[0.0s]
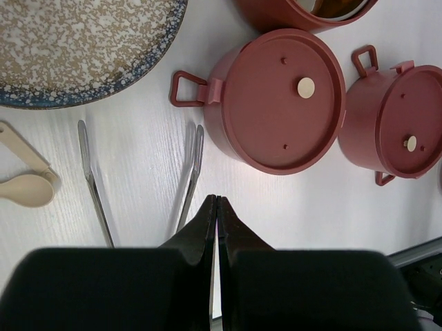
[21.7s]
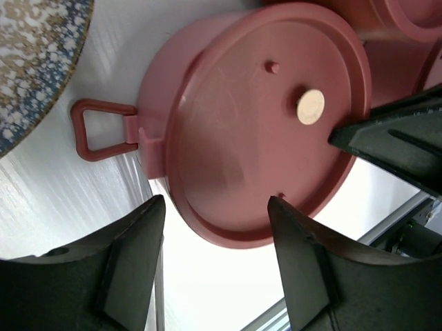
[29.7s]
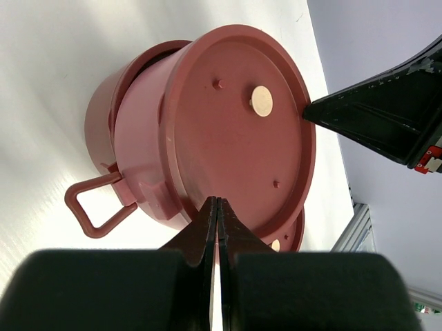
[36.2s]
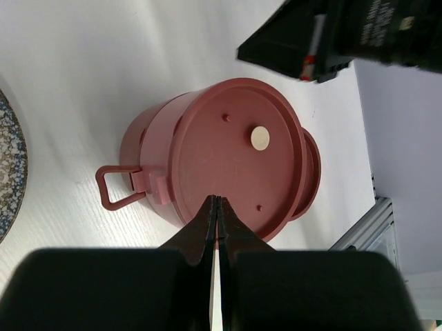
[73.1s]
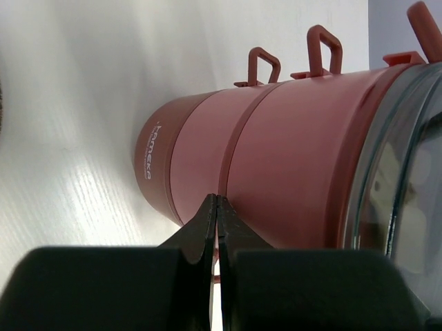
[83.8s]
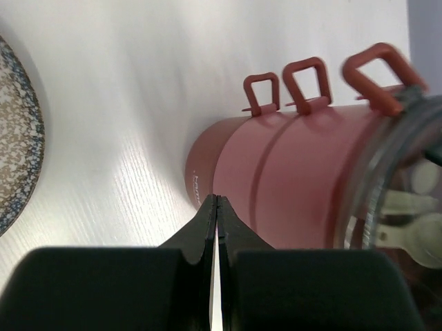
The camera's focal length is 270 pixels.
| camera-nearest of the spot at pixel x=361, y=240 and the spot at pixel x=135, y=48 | The spot at pixel x=361, y=240 |
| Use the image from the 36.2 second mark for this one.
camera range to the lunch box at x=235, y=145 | 22.6 cm |
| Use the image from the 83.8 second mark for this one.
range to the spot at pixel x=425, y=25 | 53.7 cm |
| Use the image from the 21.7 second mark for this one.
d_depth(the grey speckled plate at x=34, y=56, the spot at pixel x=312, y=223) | 2.5 cm |
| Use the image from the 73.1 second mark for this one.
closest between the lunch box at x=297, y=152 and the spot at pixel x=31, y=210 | The lunch box at x=297, y=152 |
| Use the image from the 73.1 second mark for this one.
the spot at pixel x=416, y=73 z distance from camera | 11.9 cm |
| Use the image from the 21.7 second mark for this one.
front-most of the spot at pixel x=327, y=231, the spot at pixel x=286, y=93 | The spot at pixel x=327, y=231 |
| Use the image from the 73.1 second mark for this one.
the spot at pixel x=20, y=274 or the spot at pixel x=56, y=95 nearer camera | The spot at pixel x=20, y=274 |
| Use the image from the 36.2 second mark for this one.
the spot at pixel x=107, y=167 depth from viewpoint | 22.1 cm |
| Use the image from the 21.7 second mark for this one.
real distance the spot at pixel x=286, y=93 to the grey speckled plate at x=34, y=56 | 12.8 cm |
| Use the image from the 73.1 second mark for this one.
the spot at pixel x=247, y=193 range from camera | 13.6 cm |
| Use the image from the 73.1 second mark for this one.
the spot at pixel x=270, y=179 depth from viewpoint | 12.6 cm |
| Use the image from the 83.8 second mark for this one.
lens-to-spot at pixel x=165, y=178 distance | 32.7 cm |
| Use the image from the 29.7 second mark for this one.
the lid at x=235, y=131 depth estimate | 17.5 cm |
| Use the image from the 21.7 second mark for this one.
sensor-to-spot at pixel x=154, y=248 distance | 12.4 cm |
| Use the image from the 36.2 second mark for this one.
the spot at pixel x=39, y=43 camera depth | 27.1 cm |
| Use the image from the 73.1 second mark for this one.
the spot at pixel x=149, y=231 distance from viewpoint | 30.8 cm |
